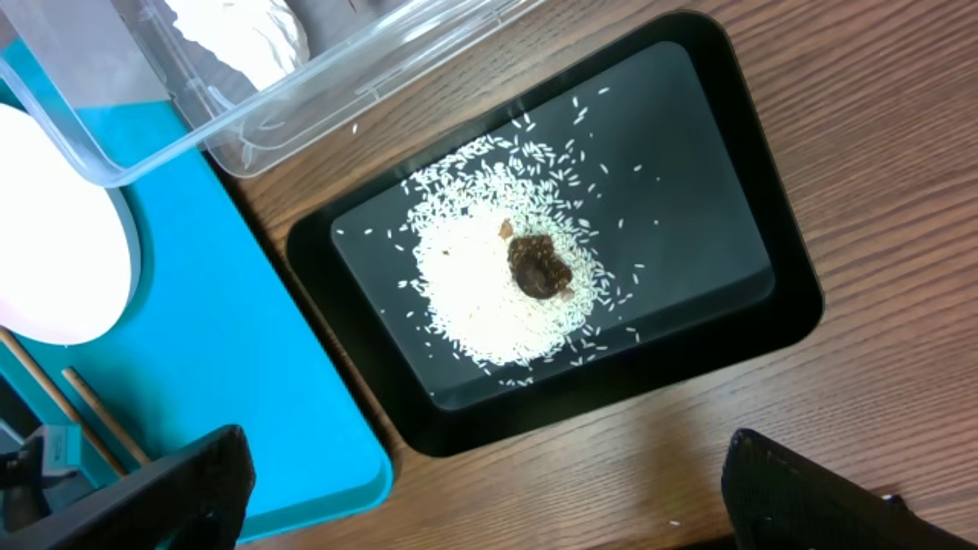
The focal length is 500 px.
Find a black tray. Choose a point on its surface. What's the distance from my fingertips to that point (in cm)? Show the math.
Where the fingertips would meet: pixel (483, 455), depth ≈ 9.5 cm
Black tray: pixel (725, 306), depth ≈ 30.8 cm
Ahead = object depth - fingertip depth = 30.8 - 9.5 = 21.3 cm
Right of the fingertips ≈ 15.0 cm
Down from the fingertips ≈ -1.4 cm
Distance = √(ahead² + right² + down²) = √(21.3² + 15.0² + (-1.4)²) = 26.1 cm
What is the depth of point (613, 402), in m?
0.32
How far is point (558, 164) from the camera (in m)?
0.30
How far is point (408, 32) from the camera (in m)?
0.28
